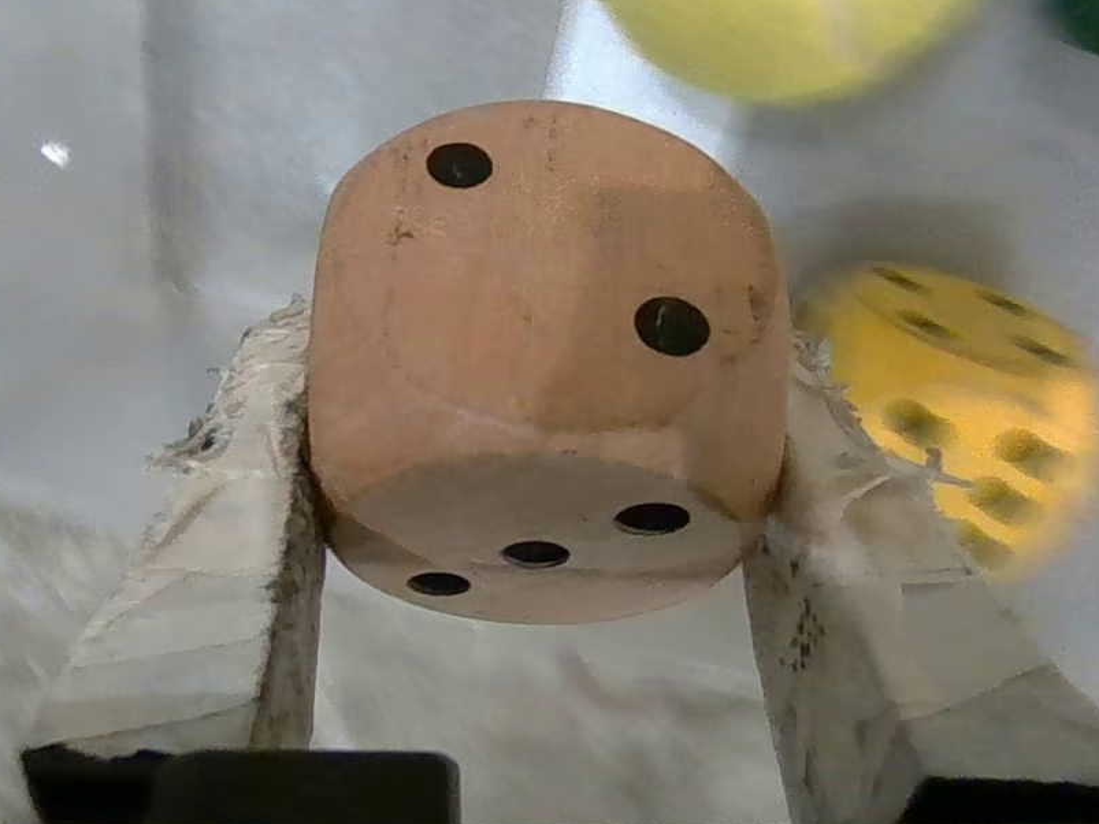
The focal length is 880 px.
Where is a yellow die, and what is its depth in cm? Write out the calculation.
Location: (977, 392)
Edge pixels: (874, 266), (1076, 510)
Size in pixels = sqrt((1076 - 874)^2 + (510 - 266)^2) = 317 px
Physical size ≈ 6.3 cm
Distance from the camera = focal length * physical size / size in pixels = 880 * 6.3 / 317 = 17.5 cm
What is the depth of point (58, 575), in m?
0.32
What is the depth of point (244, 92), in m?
0.22
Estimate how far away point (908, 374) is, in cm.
17.0
